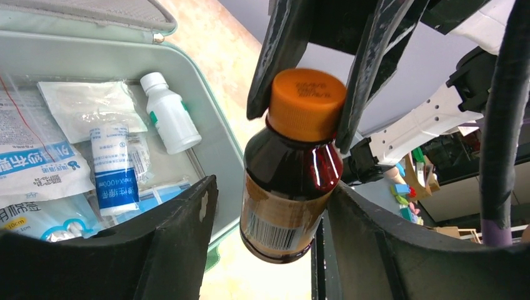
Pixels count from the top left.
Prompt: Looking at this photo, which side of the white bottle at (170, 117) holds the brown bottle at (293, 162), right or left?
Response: Right

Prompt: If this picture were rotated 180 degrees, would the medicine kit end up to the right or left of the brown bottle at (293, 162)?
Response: Right

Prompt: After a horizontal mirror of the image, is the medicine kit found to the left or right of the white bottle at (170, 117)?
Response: Right

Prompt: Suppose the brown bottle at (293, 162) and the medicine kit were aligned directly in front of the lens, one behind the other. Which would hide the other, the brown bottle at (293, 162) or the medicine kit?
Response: The brown bottle

